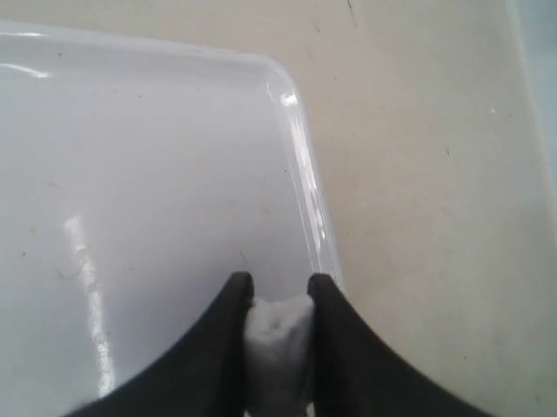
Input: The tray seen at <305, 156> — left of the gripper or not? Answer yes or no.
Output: No
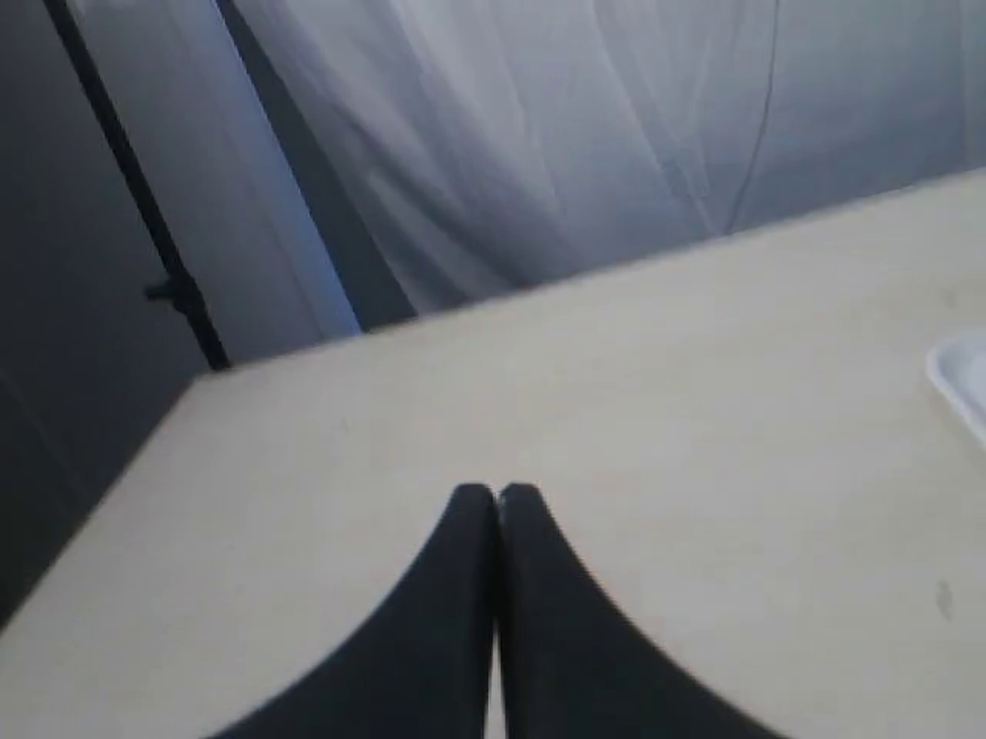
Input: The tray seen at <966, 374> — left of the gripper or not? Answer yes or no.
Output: No
